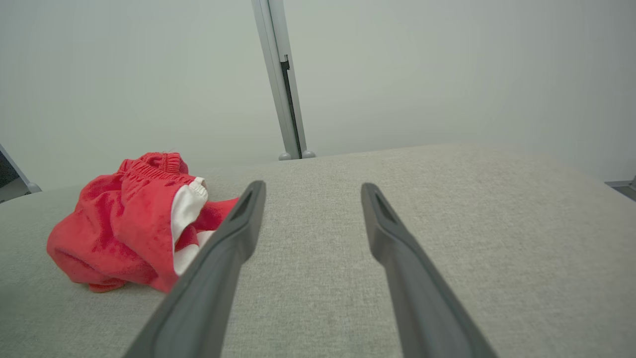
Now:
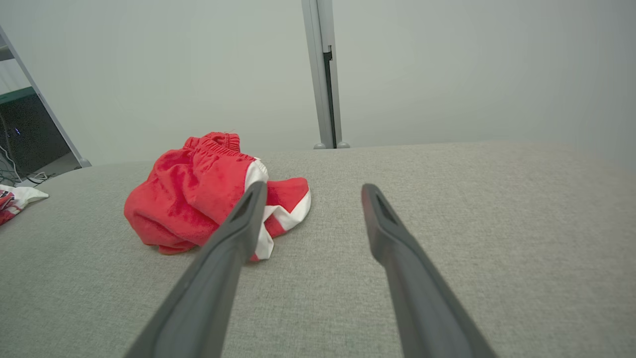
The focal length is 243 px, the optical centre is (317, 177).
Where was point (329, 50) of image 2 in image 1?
[285, 60]
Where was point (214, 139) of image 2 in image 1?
[149, 161]
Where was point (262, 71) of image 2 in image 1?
[219, 83]
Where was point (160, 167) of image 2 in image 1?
[86, 196]
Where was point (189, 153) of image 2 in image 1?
[121, 178]
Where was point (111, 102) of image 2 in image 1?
[57, 121]
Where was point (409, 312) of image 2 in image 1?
on the gripper
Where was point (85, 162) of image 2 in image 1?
[35, 187]
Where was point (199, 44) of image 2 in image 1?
[149, 57]
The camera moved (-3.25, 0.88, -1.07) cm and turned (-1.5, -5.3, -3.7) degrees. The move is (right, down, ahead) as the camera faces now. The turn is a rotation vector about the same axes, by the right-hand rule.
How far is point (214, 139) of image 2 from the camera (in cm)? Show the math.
Same point in image 1: (149, 161)
Lens distortion: small
Corrected for the turn = (149, 161) rotated by (1.5, 5.3, 3.7) degrees = (181, 146)
Parallax in x = 181 - 214 = -33 px
Pixels from centre = 181 - 317 = -136 px
Depth = (focal length · move right - pixels from centre · move ahead) / parallax = (243 · (-3.25) - (-136) · (-1.07)) / (-33) = (-789.75 - 145.52) / (-33) = -935.27 / (-33) = 28.3 cm
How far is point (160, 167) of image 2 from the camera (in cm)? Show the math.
Same point in image 1: (86, 196)
Lens distortion: too large to triangulate
Depth by eye ≈ 24.8 cm
